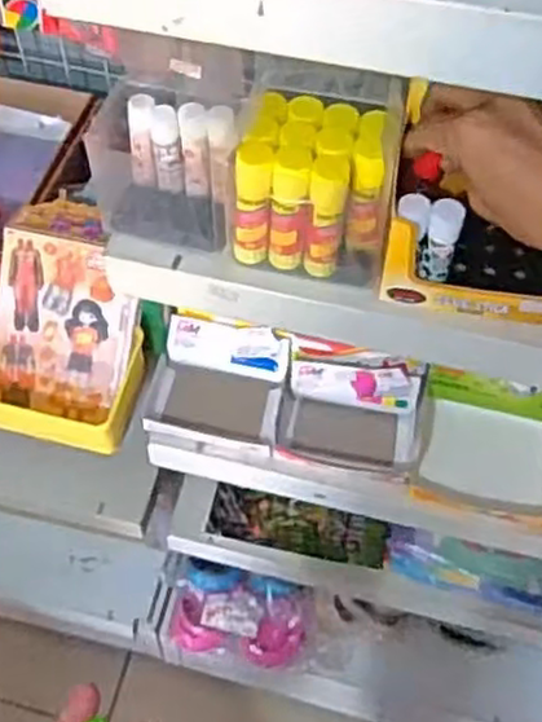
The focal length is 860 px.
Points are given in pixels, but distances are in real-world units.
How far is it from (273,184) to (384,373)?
13.68 inches

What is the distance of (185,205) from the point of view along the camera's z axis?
1.955 ft

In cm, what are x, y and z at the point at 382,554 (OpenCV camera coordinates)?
(12.8, 21.7, 104.4)

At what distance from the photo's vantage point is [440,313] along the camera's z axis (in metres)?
0.574

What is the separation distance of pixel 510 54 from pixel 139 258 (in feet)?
1.009

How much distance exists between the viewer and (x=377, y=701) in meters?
1.298

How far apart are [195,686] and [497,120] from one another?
1187 millimetres

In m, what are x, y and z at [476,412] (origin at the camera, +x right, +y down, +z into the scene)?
(0.200, 0.047, 0.860)

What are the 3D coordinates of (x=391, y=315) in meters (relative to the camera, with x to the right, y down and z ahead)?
(0.081, -0.032, 0.586)

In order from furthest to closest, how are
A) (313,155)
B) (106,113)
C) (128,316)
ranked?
(128,316)
(106,113)
(313,155)

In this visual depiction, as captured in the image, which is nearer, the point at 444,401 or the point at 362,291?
the point at 362,291

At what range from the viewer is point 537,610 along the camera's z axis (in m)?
1.026

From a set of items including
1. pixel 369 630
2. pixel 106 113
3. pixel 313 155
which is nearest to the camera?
pixel 313 155

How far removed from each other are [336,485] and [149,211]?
36.0 cm

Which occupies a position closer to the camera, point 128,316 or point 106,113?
point 106,113

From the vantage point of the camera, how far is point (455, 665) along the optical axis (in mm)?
1222

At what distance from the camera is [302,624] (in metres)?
1.217

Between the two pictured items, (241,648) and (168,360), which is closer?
(168,360)

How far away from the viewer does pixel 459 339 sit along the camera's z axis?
1.922 feet

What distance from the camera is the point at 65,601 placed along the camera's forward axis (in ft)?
4.426

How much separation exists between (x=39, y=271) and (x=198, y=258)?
0.895ft

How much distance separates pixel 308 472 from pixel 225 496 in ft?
0.850

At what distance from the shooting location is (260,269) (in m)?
0.593
